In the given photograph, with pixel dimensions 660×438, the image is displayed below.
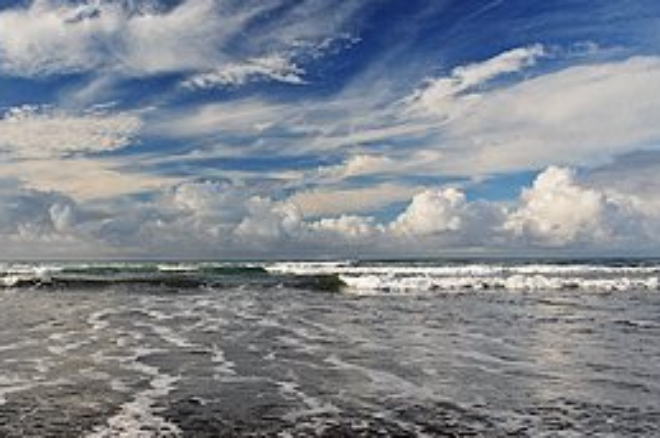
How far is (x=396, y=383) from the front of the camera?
1201 centimetres

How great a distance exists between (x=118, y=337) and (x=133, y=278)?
27971 millimetres

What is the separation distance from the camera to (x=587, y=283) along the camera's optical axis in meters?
42.1

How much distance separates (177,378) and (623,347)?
35.0 feet

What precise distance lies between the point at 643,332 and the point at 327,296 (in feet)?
47.9

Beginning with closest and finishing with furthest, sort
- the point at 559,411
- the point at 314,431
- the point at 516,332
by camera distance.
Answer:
the point at 314,431 → the point at 559,411 → the point at 516,332

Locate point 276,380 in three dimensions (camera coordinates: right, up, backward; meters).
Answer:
(-1.02, -2.80, -11.92)

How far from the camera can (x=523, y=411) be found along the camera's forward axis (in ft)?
33.9

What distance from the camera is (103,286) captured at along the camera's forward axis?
37.2m

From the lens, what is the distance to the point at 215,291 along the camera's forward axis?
113 ft

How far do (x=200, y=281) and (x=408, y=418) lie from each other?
113 feet

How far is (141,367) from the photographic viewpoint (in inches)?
499

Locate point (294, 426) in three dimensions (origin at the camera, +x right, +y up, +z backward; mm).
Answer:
(-526, -2632, -8788)

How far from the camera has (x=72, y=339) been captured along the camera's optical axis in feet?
52.8

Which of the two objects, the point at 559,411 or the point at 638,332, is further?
the point at 638,332

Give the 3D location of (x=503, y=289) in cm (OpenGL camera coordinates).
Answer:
(838, -372, -3889)

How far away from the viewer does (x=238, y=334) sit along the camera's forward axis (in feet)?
59.1

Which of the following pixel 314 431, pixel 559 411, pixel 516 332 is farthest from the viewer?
pixel 516 332

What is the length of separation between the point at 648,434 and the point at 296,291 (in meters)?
27.1

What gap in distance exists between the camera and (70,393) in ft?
33.2

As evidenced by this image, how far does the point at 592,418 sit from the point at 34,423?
730 centimetres

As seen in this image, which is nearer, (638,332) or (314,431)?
(314,431)
